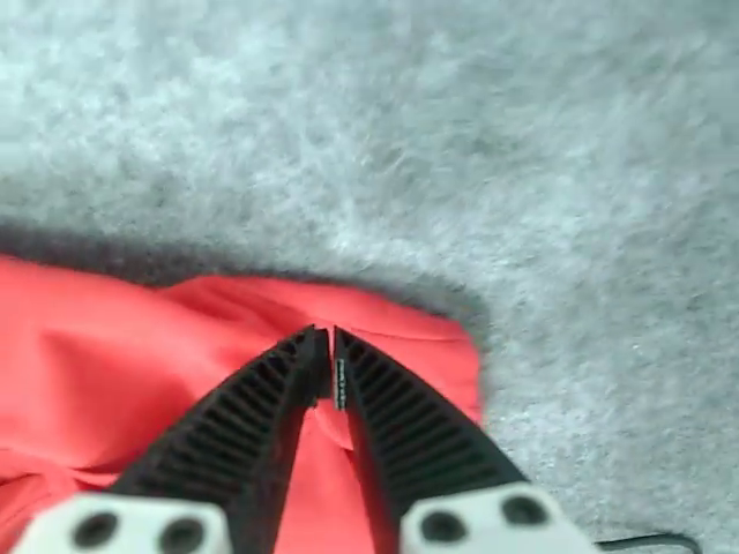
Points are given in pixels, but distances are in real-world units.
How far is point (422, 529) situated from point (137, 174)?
0.604 feet

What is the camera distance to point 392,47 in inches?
7.23

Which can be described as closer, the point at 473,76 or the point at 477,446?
the point at 477,446

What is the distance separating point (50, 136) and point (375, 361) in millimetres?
167

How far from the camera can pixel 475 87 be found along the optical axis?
0.188 metres

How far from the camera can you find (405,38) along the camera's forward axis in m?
0.182

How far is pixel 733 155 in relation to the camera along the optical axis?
19.3cm

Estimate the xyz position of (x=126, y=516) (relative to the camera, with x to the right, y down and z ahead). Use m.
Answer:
(-0.034, 0.035, 0.075)

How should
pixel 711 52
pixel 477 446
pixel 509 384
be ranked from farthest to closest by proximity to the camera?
1. pixel 509 384
2. pixel 711 52
3. pixel 477 446

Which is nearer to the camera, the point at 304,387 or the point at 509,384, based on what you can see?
the point at 304,387

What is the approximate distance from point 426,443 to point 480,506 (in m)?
0.019

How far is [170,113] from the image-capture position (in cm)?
19.8

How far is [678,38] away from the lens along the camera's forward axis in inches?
6.94

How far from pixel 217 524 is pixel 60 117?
184 millimetres

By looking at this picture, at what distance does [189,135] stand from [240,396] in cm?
12.9

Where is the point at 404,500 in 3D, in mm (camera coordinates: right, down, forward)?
(7, 37, 85)

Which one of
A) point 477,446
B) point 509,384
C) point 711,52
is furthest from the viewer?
point 509,384

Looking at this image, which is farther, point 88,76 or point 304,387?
point 88,76

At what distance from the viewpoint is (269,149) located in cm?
20.3

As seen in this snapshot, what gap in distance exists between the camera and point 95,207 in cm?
22.0

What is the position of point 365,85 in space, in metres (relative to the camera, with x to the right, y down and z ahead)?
(0.001, -0.067, 0.190)

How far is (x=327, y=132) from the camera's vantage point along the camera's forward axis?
199 mm

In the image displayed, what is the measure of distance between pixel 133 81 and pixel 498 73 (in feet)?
0.433
